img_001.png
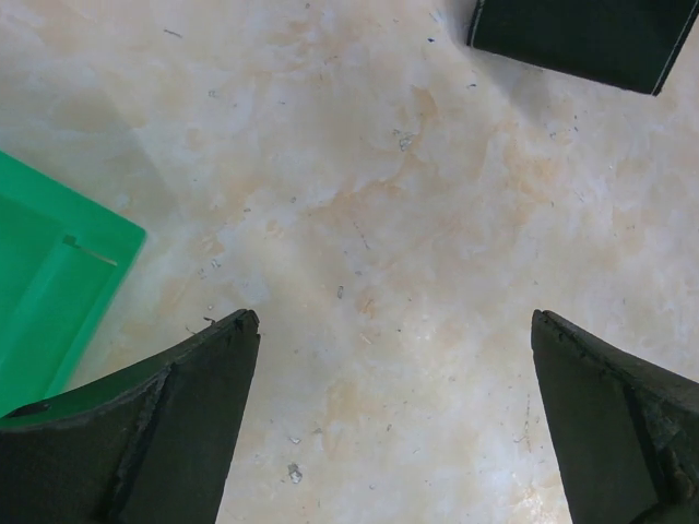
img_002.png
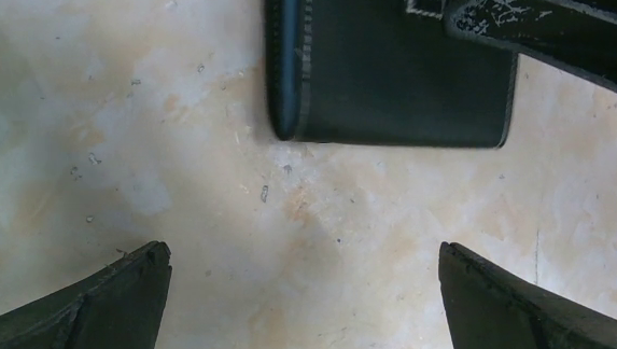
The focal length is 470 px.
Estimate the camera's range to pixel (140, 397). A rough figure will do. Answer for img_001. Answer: Maybe 9 cm.
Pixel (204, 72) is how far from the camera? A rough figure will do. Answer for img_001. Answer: Somewhere near 22 cm.
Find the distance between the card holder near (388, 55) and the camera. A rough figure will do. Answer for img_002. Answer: It's 17 cm away.
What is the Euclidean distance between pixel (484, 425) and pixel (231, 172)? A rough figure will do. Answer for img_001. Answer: 18 cm or so.
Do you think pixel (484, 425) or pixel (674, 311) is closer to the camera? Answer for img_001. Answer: Pixel (484, 425) is closer to the camera.
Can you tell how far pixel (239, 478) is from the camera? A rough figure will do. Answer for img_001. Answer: Roughly 21 cm.
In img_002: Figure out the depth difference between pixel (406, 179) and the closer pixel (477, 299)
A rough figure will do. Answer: By about 8 cm.
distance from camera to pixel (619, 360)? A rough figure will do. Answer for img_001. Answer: I'd estimate 10 cm.
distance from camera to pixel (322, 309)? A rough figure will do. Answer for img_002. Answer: Roughly 18 cm from the viewpoint.
